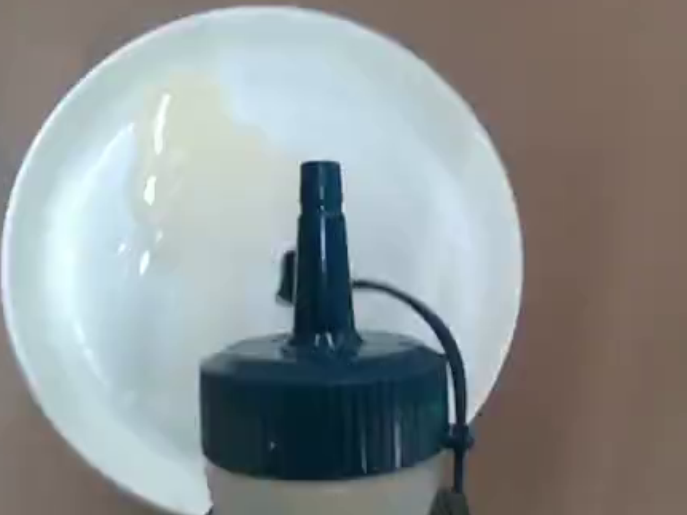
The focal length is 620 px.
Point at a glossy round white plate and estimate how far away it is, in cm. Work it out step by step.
Position in the image: (152, 219)
Edges: (11, 336), (494, 150)
Size in the image = sqrt((494 - 11)^2 + (336 - 150)^2) = 518 px
Actual size: about 18.0 cm
Depth = focal length * actual size / size in the image = 620 * 18.0 / 518 = 21.5 cm
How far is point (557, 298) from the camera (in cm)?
27.7
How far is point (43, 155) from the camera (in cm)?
19.7
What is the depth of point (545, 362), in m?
0.280
